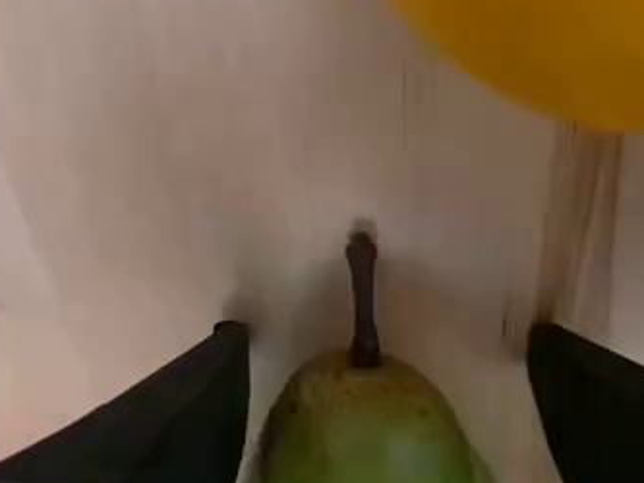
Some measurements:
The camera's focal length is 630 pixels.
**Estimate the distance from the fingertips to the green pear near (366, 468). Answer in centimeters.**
2.4 centimeters.

